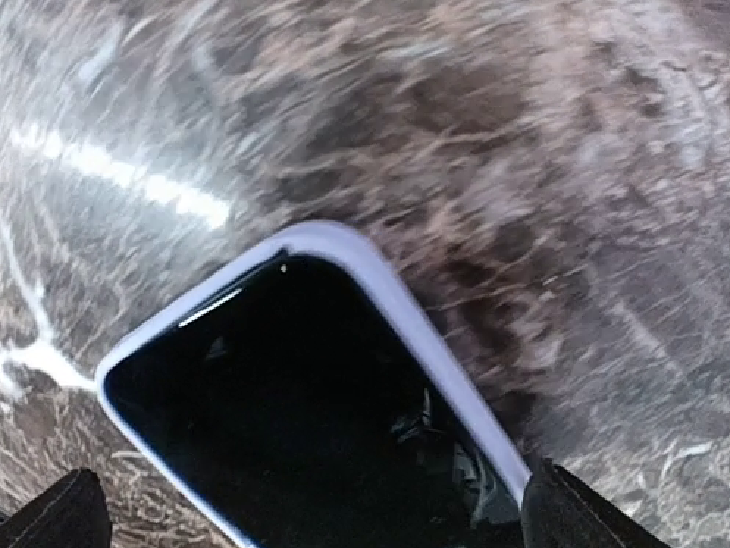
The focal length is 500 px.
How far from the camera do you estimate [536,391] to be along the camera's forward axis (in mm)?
105

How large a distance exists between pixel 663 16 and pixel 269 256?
8.4cm

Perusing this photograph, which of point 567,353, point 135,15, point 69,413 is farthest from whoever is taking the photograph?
point 69,413

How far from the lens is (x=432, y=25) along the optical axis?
7.6cm

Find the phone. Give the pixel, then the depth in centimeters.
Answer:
(300, 423), 10.5 centimeters

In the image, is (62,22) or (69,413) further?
(69,413)

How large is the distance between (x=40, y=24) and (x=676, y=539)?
0.224 metres

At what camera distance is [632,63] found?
2.94 inches

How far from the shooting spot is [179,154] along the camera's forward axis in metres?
0.089

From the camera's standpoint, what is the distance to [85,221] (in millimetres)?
97

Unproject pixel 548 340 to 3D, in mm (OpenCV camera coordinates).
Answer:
(38, 14, 100)

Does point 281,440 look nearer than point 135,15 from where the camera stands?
No

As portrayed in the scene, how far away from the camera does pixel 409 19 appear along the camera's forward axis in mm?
76

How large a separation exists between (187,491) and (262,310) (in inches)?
2.45

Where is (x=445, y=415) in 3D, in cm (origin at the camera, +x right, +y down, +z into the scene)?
(1.7, 2.9, 10.0)

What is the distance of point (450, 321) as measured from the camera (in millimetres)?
100

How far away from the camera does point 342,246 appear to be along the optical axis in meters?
0.088

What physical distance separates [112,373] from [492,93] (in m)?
0.098
